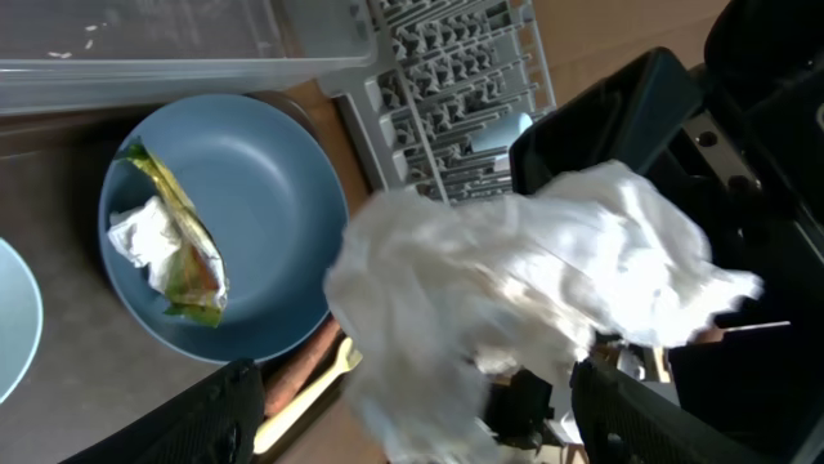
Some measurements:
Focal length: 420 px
Q: Compared with the jaws, is the dark blue plate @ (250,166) on the left or the right? Tell me briefly.
A: Left.
Q: Does the TCP fall short of the dark blue plate after 69 centimetres along its heading?
A: No
